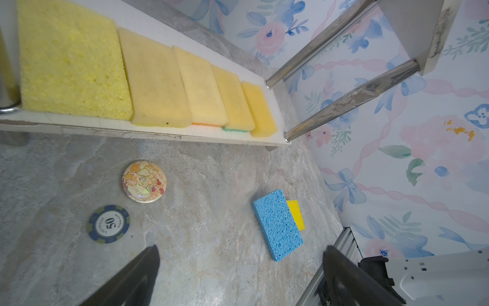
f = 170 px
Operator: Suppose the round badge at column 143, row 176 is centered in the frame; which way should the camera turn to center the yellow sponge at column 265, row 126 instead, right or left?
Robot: right
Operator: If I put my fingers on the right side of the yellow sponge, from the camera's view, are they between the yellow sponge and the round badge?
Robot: no
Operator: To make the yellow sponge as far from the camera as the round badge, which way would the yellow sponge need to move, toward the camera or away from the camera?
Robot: toward the camera
